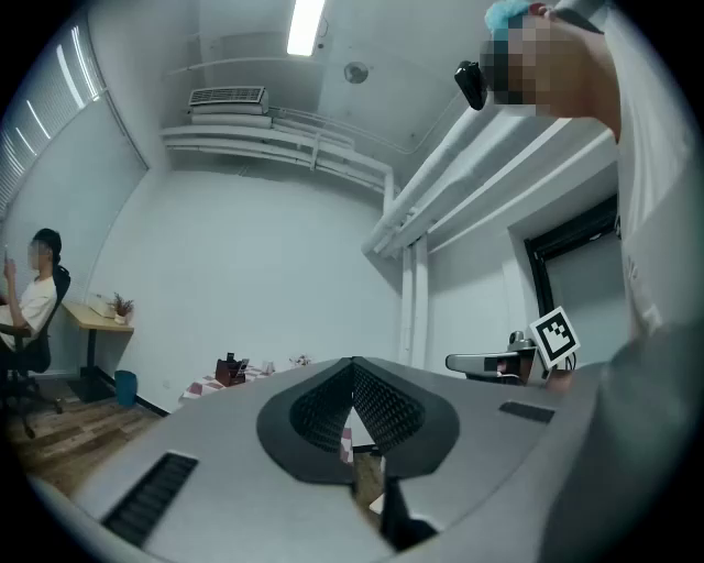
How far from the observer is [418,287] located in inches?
47.37

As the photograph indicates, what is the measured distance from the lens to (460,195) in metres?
0.840

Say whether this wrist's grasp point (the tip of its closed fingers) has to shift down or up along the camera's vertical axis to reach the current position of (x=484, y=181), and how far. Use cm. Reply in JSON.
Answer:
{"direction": "up", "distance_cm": 60.7}

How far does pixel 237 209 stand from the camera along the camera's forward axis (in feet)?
4.771

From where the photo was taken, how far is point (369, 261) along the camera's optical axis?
5.680 feet

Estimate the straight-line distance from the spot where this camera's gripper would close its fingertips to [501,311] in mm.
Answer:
1085

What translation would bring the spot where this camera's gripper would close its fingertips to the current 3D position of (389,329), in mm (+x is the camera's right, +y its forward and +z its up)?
(380, 1476, -440)

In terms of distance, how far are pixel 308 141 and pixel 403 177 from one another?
1328mm

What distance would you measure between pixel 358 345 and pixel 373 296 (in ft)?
1.641

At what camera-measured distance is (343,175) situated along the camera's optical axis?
1627mm

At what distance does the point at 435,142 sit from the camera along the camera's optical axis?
4.699ft

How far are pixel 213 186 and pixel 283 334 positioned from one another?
1840 millimetres

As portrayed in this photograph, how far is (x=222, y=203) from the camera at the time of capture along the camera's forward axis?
1422 millimetres

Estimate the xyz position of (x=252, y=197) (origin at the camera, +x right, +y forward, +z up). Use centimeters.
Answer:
(-106.3, 154.0, 89.3)

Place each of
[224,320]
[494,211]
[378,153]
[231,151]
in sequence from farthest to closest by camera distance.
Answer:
[378,153]
[231,151]
[224,320]
[494,211]

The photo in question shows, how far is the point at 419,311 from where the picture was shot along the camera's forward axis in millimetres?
1144

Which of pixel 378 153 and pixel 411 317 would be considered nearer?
pixel 411 317

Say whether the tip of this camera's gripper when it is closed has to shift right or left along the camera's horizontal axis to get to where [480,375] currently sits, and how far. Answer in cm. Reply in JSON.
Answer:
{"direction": "right", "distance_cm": 17.4}

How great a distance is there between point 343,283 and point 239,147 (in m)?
1.839

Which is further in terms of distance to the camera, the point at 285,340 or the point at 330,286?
the point at 330,286

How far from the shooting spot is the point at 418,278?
122.9cm

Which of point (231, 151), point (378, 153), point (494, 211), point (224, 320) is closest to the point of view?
point (494, 211)

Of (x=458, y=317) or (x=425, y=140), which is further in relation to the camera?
(x=425, y=140)

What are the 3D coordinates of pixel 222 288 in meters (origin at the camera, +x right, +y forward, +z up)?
(-1.111, 1.237, -0.078)

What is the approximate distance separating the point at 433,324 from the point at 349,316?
0.740m

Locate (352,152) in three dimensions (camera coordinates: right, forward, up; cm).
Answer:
(1.8, 139.4, 125.0)

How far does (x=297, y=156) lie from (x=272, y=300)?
1.473 meters
